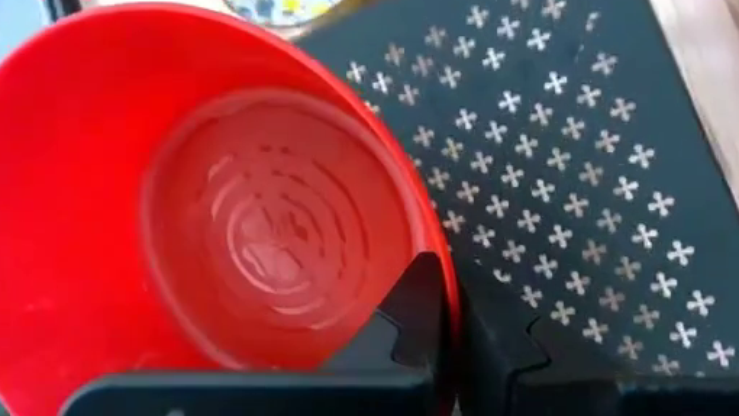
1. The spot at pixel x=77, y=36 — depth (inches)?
4 in
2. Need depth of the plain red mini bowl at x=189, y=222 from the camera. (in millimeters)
149 mm
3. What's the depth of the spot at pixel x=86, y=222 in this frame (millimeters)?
139 mm
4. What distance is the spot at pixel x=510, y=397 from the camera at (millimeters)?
61 mm
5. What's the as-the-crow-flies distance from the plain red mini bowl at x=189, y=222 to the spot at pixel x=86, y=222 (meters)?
0.03 m
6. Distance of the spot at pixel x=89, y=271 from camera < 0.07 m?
nope
